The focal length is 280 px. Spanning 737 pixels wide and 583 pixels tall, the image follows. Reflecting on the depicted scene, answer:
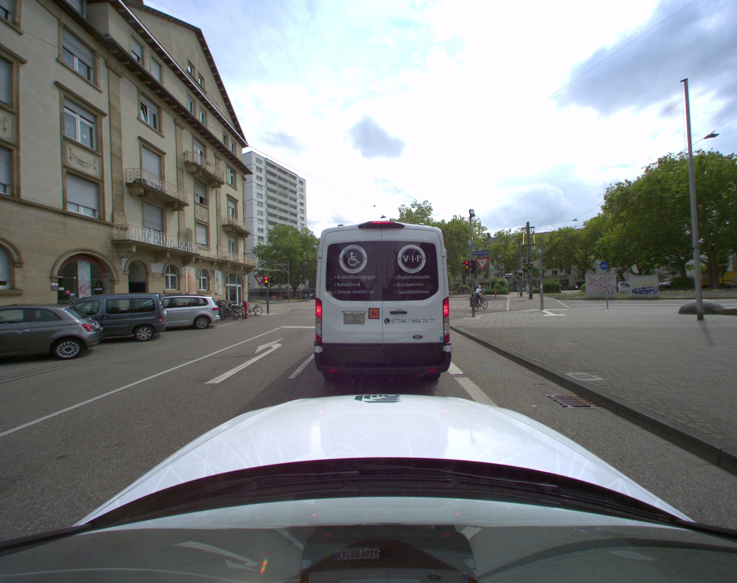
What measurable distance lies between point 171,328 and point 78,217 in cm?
708

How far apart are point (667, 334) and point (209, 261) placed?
28.0 meters

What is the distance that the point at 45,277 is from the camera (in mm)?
12178

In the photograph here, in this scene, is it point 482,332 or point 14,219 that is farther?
point 14,219

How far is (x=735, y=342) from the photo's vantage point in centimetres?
573

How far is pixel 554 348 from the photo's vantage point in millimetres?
6178

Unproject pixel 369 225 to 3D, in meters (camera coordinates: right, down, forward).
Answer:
(-0.05, -0.91, 3.93)

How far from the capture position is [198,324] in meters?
13.4

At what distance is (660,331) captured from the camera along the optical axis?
291 inches

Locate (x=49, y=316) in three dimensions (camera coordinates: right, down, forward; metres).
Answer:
(-9.73, 0.80, 8.27)

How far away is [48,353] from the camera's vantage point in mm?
7456

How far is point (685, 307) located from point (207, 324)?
21227 millimetres

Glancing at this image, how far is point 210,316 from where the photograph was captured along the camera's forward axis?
44.8 ft

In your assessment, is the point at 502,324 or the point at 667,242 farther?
the point at 667,242

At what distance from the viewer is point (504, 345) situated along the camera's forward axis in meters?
6.88

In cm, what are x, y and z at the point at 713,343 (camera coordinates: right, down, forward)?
(713, 111, 578)

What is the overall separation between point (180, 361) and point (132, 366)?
0.99 metres

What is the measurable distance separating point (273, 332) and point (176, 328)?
583cm

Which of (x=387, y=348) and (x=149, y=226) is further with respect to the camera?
(x=149, y=226)

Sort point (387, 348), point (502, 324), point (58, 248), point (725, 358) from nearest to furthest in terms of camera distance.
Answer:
point (387, 348)
point (725, 358)
point (502, 324)
point (58, 248)

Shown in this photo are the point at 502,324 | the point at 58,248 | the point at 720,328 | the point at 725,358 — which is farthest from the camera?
the point at 58,248

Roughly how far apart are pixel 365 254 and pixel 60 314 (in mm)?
9360

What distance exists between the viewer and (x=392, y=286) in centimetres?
388
